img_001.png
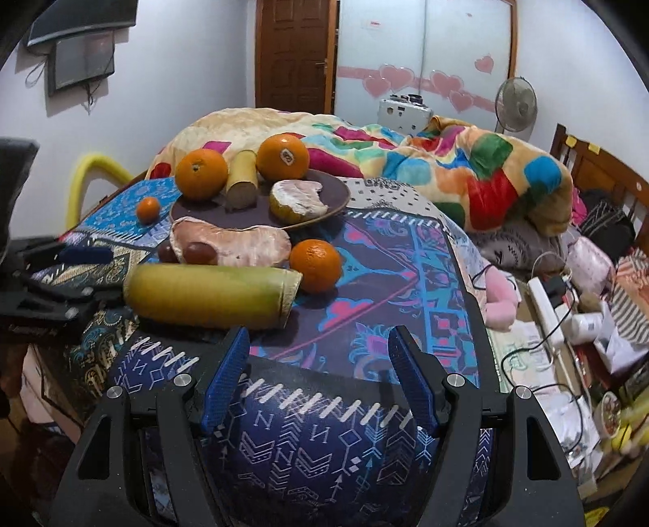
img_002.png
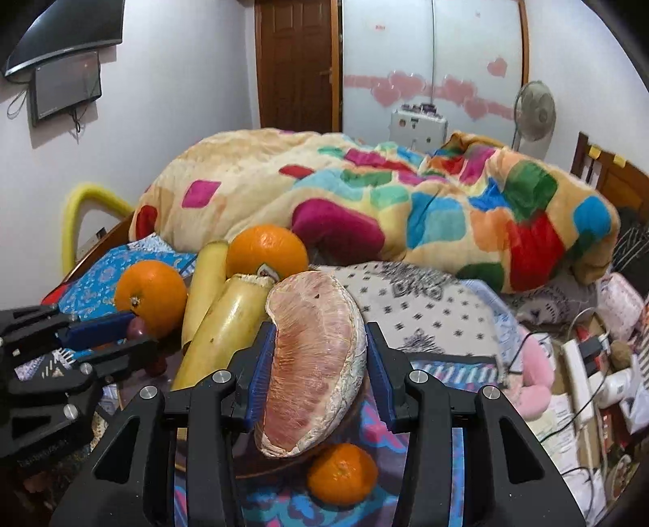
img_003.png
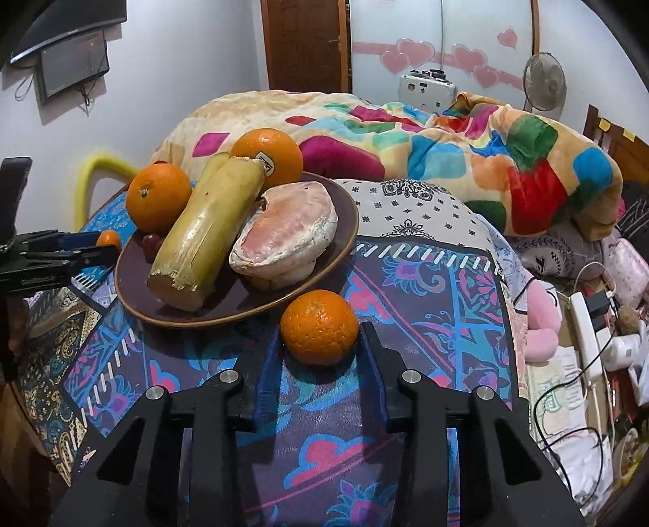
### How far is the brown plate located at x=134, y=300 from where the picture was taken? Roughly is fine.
Along the camera's viewing axis, the brown plate located at x=134, y=300 is 127 millimeters out.

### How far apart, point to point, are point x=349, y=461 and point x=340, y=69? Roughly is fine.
The segment joining point x=349, y=461 and point x=340, y=69 has a length of 2091 millimeters.

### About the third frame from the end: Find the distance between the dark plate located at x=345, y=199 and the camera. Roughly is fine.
The range from the camera to the dark plate located at x=345, y=199 is 240 millimeters.

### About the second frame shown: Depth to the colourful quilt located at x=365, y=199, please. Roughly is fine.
The depth of the colourful quilt located at x=365, y=199 is 460 millimeters.

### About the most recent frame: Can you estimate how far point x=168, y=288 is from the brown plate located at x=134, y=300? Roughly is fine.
A straight line from the brown plate located at x=134, y=300 to point x=168, y=288 would be 46 millimeters long.

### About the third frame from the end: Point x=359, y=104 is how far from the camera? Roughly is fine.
Judging by eye, point x=359, y=104 is 1693 millimeters from the camera.

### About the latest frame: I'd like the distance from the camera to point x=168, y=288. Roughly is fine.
The scene depth at point x=168, y=288 is 110 millimeters.

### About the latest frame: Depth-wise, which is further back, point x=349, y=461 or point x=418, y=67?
Of point x=349, y=461 and point x=418, y=67, the one with the larger depth is point x=418, y=67.

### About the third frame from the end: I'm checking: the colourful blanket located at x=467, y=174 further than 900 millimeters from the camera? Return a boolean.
False

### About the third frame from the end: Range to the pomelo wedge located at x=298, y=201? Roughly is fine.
The distance between the lens and the pomelo wedge located at x=298, y=201 is 214 millimeters.

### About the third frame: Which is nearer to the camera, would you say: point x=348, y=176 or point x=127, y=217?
Of point x=348, y=176 and point x=127, y=217, the one in front from the camera's view is point x=127, y=217.

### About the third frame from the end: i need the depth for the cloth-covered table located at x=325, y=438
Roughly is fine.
The distance between the camera and the cloth-covered table located at x=325, y=438 comes out to 98 millimeters.

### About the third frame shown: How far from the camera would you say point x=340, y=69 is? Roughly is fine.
The estimated depth of point x=340, y=69 from the camera is 1445 millimeters.

